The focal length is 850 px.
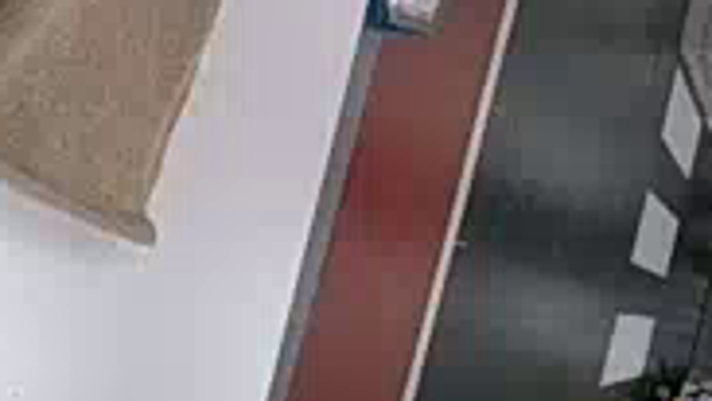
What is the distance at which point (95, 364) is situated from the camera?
0.407 meters

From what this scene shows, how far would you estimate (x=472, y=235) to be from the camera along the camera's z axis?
128.72 inches

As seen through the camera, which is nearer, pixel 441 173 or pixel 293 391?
pixel 293 391

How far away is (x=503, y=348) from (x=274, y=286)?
3.560 m

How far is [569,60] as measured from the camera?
3882mm

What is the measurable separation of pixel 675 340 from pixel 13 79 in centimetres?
995.6

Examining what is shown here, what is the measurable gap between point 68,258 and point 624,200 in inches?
223.08

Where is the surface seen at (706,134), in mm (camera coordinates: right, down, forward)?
(3321, -646, 8321)

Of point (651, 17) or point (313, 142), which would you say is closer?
point (313, 142)

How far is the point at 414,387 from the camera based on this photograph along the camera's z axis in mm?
3087

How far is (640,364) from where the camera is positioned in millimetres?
7774

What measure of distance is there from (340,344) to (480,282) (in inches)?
45.16

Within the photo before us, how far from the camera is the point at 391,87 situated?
2394 mm

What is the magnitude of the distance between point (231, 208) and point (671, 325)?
9.264 meters

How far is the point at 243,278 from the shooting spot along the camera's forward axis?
50.3 centimetres

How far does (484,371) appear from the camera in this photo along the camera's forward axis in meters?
3.793

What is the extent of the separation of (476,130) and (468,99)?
0.159 m

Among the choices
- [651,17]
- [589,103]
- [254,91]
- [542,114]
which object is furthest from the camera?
[651,17]

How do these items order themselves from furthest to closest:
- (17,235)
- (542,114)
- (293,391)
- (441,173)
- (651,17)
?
(651,17), (542,114), (441,173), (293,391), (17,235)

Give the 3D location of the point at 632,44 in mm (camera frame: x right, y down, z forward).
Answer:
(1571, -898, 4928)

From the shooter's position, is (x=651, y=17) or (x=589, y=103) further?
(x=651, y=17)

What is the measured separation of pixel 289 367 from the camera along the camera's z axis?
223.2 centimetres

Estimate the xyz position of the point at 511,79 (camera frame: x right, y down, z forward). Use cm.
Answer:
(58.8, -46.5, 326.9)
